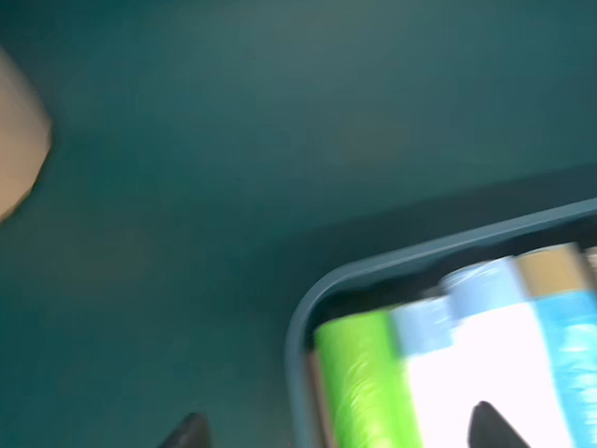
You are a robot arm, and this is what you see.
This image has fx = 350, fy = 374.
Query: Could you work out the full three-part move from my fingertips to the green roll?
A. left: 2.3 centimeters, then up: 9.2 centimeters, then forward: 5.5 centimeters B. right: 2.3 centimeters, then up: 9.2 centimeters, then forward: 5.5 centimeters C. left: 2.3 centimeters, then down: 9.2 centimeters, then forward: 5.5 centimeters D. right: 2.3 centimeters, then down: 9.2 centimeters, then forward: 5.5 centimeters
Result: D
